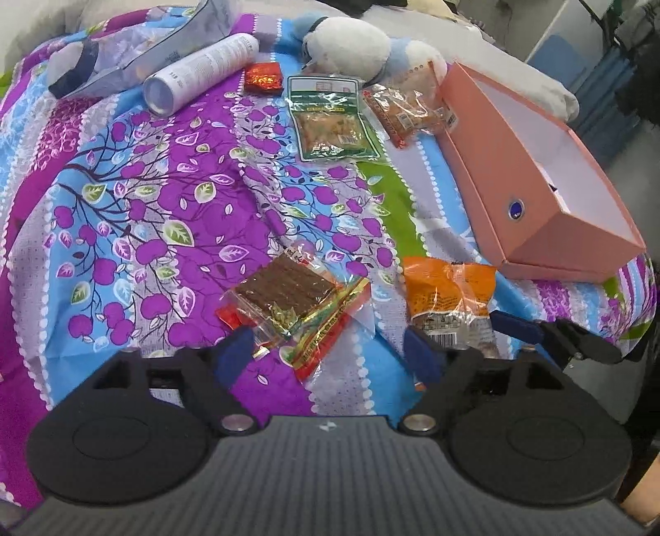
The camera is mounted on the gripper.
**Question:** Can you see whether the point at (139,381) or the white spray can at (202,74) is farther from the camera?
**Answer:** the white spray can at (202,74)

**Question:** what is distance of the small red packet at (262,77) to the camera
A rough figure will do. Say it as you would aloud.
**Answer:** thirty-six centimetres

**Question:** How far into the scene is the green snack packet at (330,119), counting from the camera? A rough figure will do. Say it as you would aloud.
**Answer:** thirty-seven centimetres

**Question:** Which object, the orange-red packet at (404,111) or the point at (243,165), has more distance to the camera?
**Answer:** the orange-red packet at (404,111)

**Question:** Depth to the white-blue plush toy at (354,45), please. A rough figure will do. Say it as you would aloud.
**Answer:** thirty-eight centimetres

